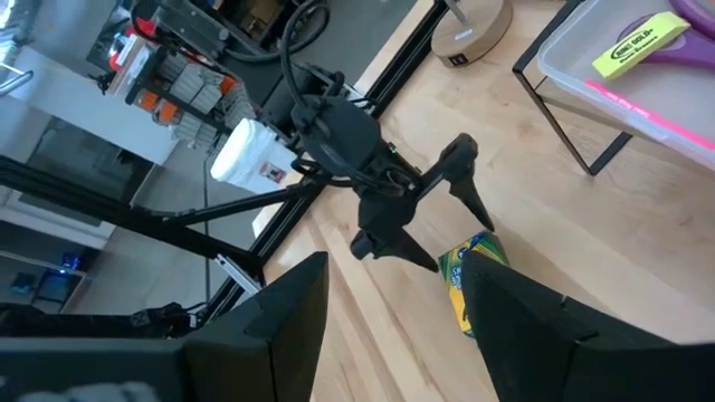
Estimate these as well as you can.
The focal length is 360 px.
**Question:** Self-check: in my camera frame, up or down to aim at the yellow eraser at [666, 26]?
**Answer:** To face the yellow eraser at [666, 26] head-on, the arm should shift in its camera frame up.

**Question:** How far do I shift left or right to line up with the yellow eraser at [666, 26]?
**Answer:** The lateral move that lines the hand up with the yellow eraser at [666, 26] is 18.4 centimetres to the right.

